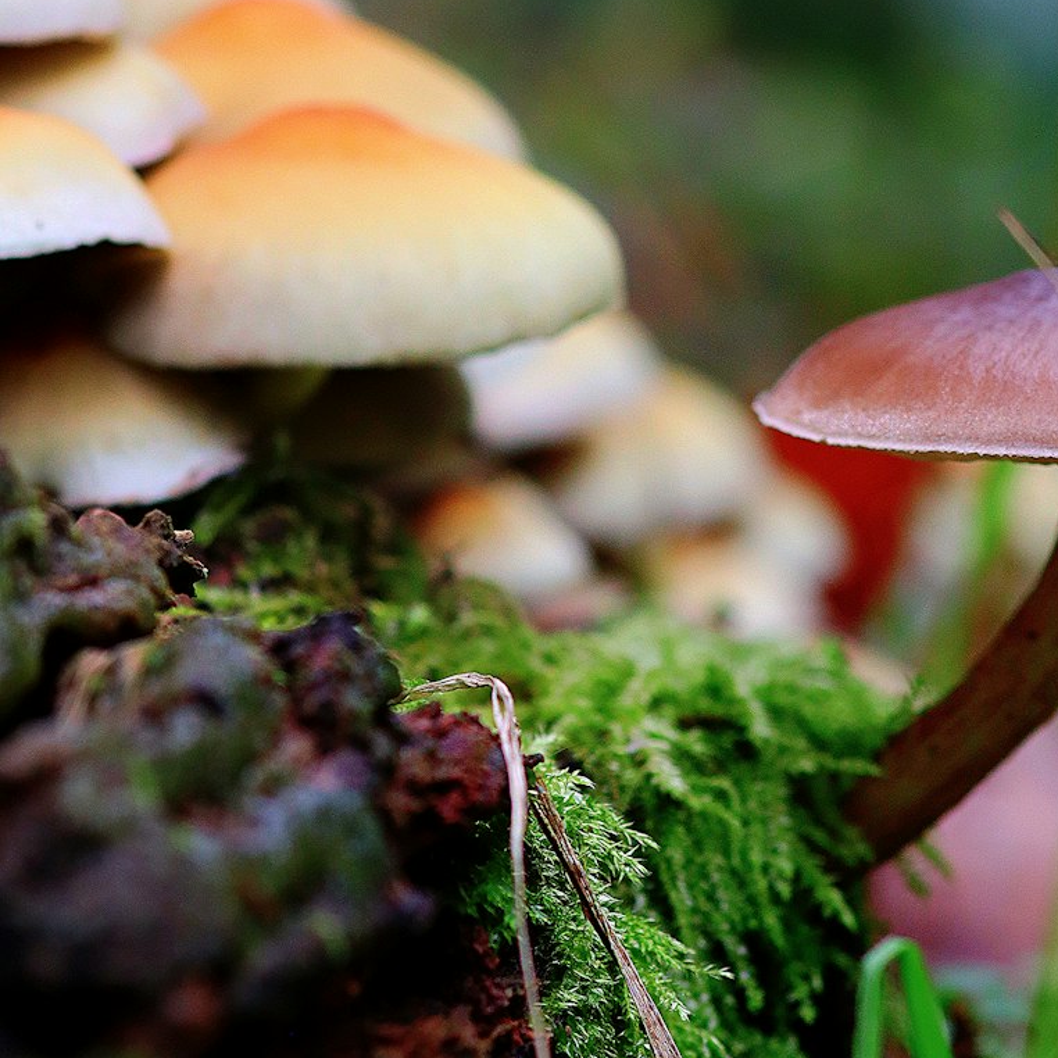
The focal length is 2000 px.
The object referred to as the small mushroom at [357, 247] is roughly 1.7 inches long.
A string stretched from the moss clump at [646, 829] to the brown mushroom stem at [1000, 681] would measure 1.2 inches.
